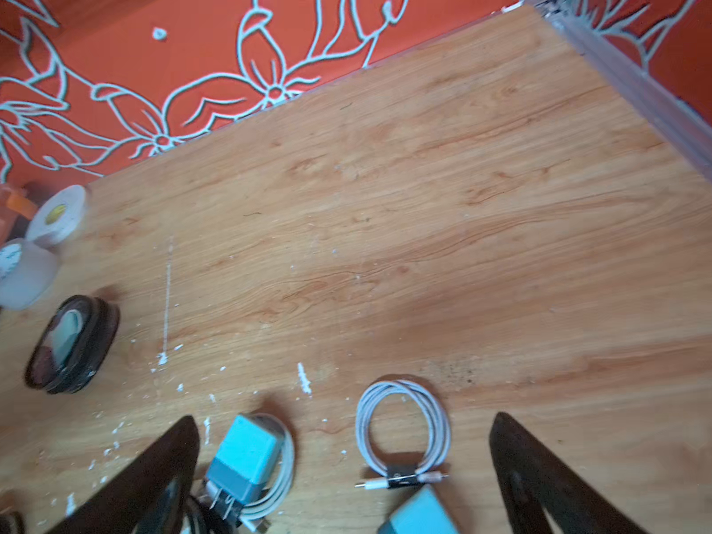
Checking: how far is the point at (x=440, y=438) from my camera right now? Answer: Roughly 21.8 cm from the viewpoint.
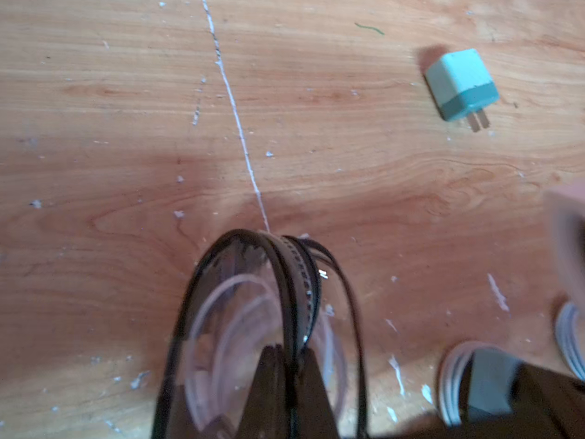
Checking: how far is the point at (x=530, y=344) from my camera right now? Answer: Roughly 23.6 cm from the viewpoint.
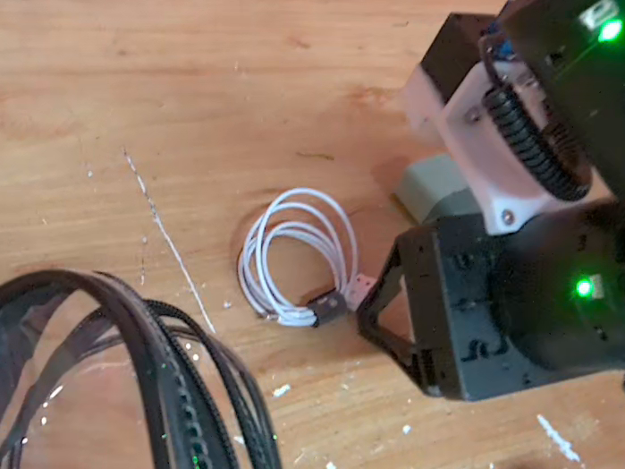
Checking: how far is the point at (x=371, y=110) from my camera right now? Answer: Roughly 47.4 cm from the viewpoint.
